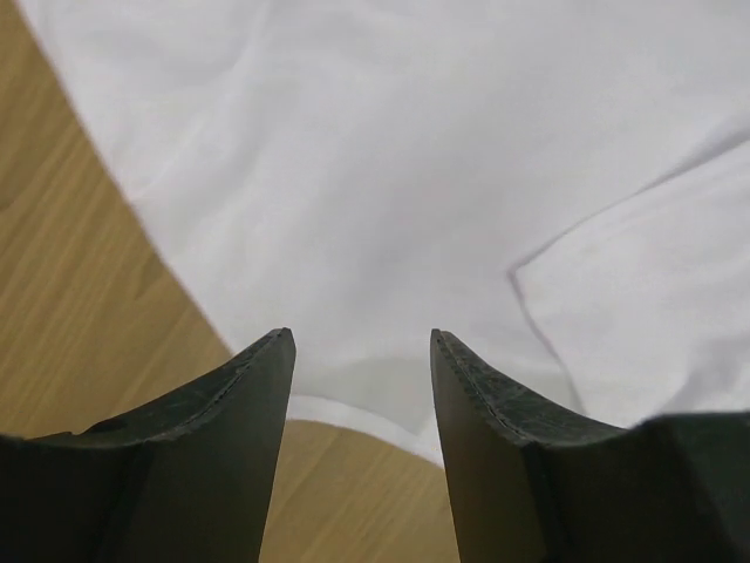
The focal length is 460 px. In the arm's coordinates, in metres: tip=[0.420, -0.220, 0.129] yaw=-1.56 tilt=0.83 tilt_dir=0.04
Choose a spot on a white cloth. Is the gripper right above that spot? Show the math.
White cloth: at (345, 170)
Where the gripper would land: (376, 304)
Offset right in the image ≈ -0.016 m
Offset up in the image ≈ 0.074 m
Image right, in the arm's axes = (cos(yaw), sin(yaw)) = (cos(-1.56), sin(-1.56)) = (0.011, -1.000)
Image up, in the arm's axes = (-sin(yaw), cos(yaw)) = (1.000, 0.011)
Move = offset right × image right + offset up × image up = -0.016 × (0.011, -1.000) + 0.074 × (1.000, 0.011) = (0.074, 0.017) m
Target = tip + move = (0.420, -0.220) + (0.074, 0.017) = (0.494, -0.203) m
Distance to move = √(0.074² + 0.017²) = 0.076 m
Lined up (within 0.02 m)? 0.076 ≥ 0.02, so no
